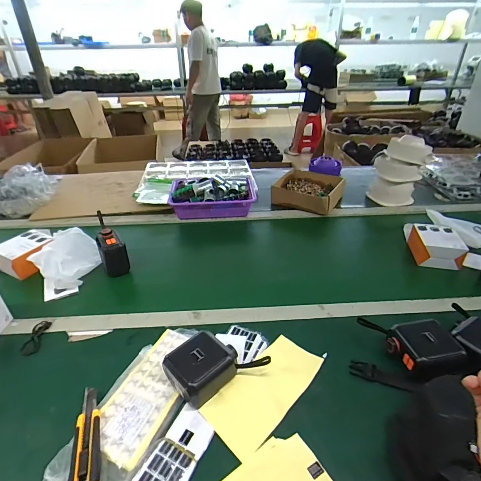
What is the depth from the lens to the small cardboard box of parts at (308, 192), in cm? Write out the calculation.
Opposite edges: (271, 185), (342, 198)
Physical size across the line of sight ≈ 25.3 cm
Apparent size = √((342 − 271)² + (198 − 185)²) = 72 px
Focal length ≈ 310 px
Distance from the camera = focal length × physical size / apparent size = 310 × 25.3 / 72 = 108.9 cm
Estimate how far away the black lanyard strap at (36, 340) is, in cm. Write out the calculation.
Opposite edges: (47, 320), (25, 356)
Physical size across the line of sight ≈ 8.0 cm
Apparent size = √((47 − 25)² + (356 − 320)²) = 42 px
Distance from the camera = focal length × physical size / apparent size = 310 × 8.0 / 42 = 59.0 cm
